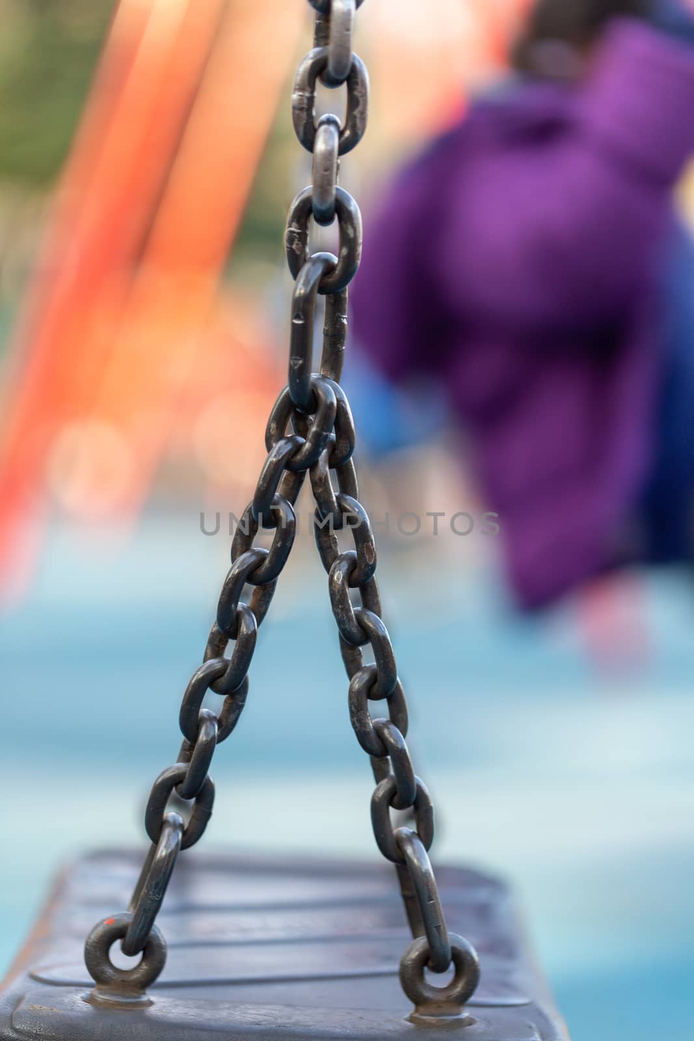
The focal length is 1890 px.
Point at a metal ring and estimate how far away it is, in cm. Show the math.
Position in the image: (305, 326)
Endpoints: (296, 407), (315, 253)
Size in the image = √((315 - 296)² + (407 - 253)²) = 155 px
Actual size ≈ 5.0 cm
Distance from the camera = focal length · actual size / size in the image = 1890 · 5.0 / 155 = 61.0 cm
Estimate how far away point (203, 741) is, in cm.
61.5
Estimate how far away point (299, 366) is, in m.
0.61
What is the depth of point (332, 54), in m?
0.60
